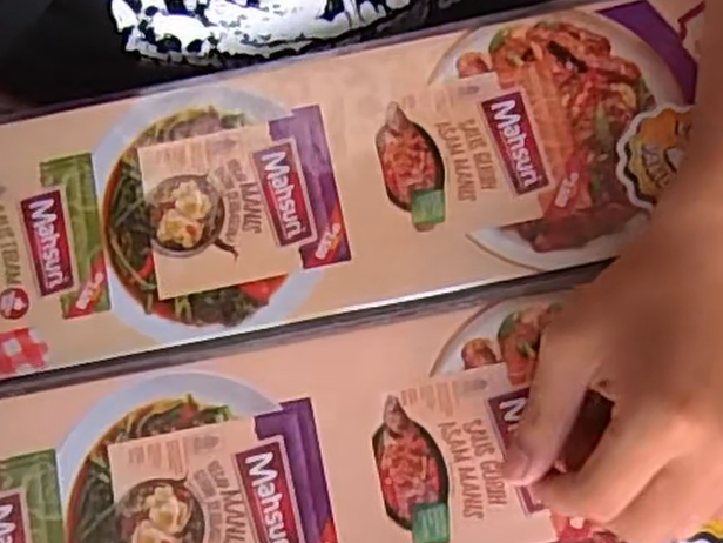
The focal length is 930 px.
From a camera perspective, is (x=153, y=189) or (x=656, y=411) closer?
(x=656, y=411)

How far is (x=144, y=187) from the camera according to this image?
44.4cm

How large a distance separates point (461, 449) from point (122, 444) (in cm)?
14.6

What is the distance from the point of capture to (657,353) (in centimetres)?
34.5

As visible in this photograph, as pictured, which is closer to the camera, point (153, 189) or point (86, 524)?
point (86, 524)

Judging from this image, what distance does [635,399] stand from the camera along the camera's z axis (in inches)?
13.61

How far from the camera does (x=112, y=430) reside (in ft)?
1.326

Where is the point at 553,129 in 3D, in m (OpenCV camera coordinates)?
(0.091, -0.067, 0.445)

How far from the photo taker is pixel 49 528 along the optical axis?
39.4 cm

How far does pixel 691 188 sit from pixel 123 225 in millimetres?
253

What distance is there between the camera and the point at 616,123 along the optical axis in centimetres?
44.5

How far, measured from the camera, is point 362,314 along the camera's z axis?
1.378ft

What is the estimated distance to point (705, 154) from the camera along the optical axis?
382 mm

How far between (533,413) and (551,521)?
5.1 cm

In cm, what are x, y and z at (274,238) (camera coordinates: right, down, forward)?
(-4.1, -1.6, 43.4)

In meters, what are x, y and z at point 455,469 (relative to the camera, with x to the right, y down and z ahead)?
(0.040, 0.084, 0.401)

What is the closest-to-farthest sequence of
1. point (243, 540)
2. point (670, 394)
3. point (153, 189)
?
point (670, 394) < point (243, 540) < point (153, 189)

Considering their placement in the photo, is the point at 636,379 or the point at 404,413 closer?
the point at 636,379

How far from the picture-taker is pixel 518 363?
41.2 cm

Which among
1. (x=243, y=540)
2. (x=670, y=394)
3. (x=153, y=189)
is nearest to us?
(x=670, y=394)

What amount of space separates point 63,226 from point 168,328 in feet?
0.242

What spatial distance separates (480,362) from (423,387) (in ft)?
0.090

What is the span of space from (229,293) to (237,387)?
45 millimetres
